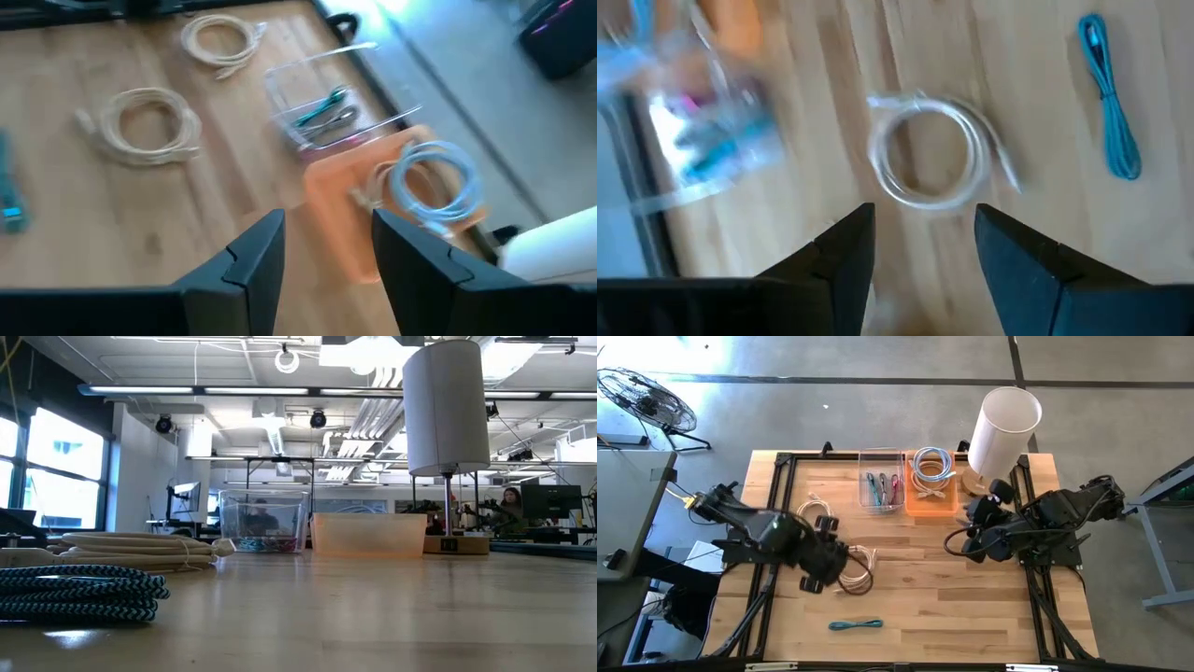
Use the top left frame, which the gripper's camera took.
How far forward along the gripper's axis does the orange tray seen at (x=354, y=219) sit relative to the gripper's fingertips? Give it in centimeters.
34.4 cm.
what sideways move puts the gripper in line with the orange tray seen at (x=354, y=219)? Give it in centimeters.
7.2 cm right.
